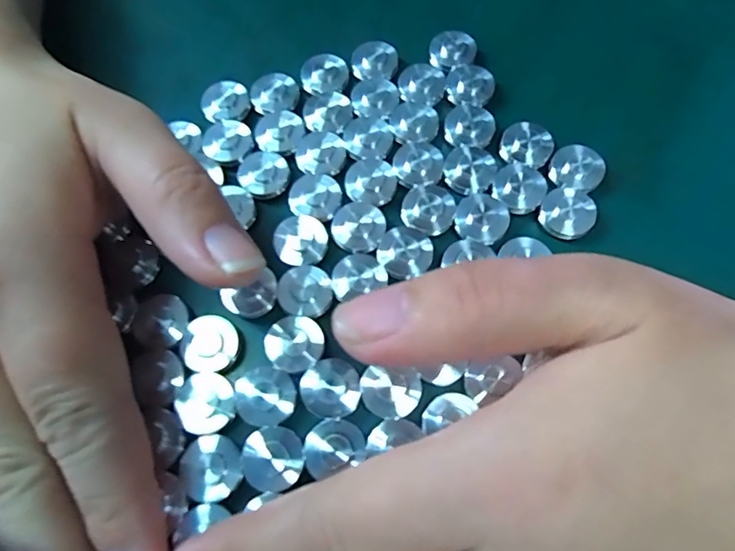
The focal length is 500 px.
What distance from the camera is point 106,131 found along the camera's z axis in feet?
0.383

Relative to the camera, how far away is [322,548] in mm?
92

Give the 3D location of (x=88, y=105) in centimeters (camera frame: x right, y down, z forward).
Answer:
(-6.7, -4.1, 11.9)

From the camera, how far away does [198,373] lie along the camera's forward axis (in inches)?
5.15

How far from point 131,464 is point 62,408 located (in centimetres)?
1.8

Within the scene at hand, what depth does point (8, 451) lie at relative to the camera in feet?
0.332

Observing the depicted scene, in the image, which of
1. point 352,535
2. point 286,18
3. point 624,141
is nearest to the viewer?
point 352,535

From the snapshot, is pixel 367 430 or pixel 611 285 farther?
pixel 367 430

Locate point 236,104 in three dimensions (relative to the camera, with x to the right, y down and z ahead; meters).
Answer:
(-0.042, -0.055, 0.160)

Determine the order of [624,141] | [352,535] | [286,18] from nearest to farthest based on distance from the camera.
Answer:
[352,535] < [624,141] < [286,18]

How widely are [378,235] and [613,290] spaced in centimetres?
6.6

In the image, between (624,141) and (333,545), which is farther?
(624,141)

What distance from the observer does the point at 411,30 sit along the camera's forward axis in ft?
0.564

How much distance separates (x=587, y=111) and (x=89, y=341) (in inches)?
6.14

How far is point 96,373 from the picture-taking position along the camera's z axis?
10.3 centimetres

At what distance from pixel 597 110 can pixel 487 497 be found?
13.0cm

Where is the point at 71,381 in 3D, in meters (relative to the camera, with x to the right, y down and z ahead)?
(-0.060, 0.021, 0.100)

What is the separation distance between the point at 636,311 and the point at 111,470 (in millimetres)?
108

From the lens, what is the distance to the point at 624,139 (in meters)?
0.158

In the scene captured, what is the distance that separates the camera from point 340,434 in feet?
0.411

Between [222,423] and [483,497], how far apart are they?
0.071 metres

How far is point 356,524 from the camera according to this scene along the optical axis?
0.091m

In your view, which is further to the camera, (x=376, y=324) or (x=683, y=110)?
(x=683, y=110)
